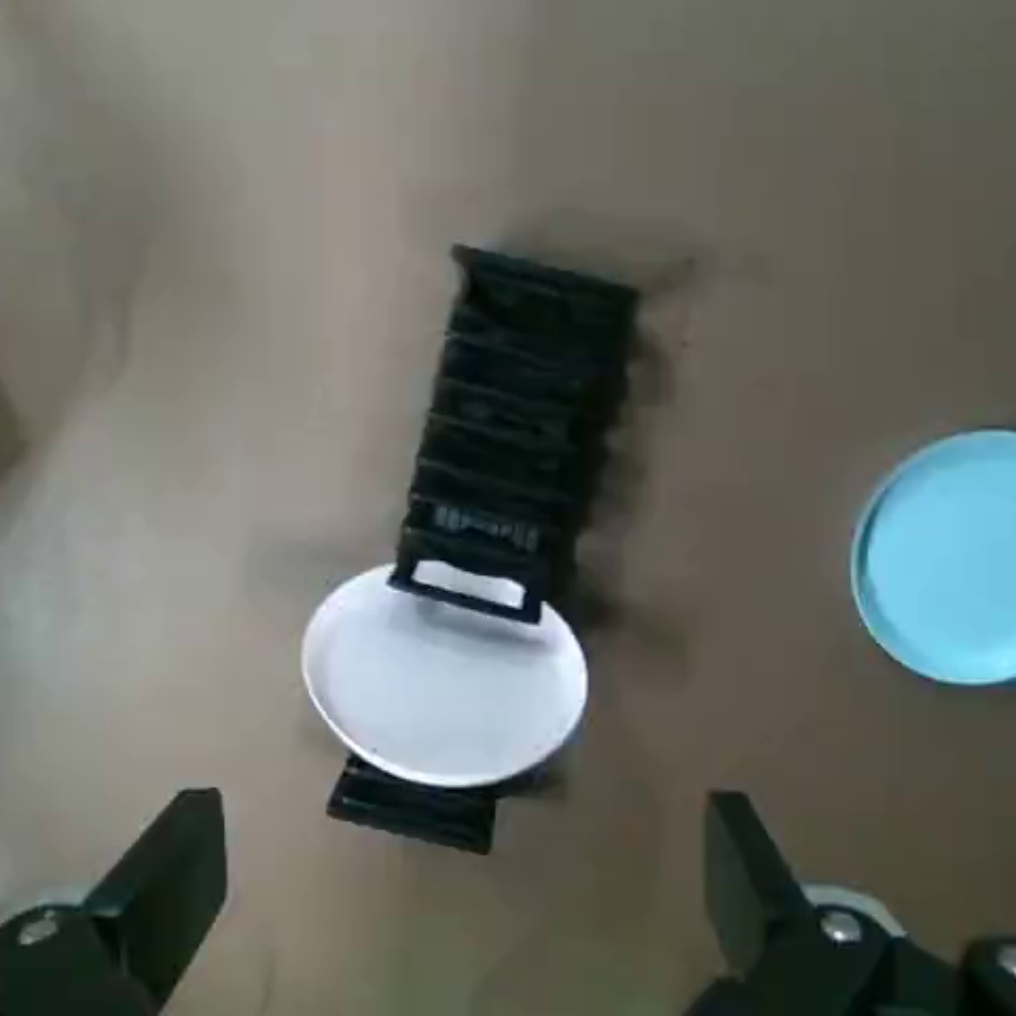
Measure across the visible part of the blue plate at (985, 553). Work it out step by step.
Physical span ≈ 18.8 cm
Edge pixels: (985, 430), (985, 684)
Span in pixels = 684 - 430 = 254 px
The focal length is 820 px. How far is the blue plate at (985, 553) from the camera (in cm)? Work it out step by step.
Distance from the camera = focal length × physical span / span in pixels = 820 × 18.8 / 254 = 60.7 cm
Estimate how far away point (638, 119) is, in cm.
56.0
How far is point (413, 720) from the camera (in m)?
0.510
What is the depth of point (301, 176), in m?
0.577
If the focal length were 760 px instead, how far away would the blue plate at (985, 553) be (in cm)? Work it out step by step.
Distance from the camera = focal length × physical span / span in pixels = 760 × 18.8 / 254 = 56.3 cm
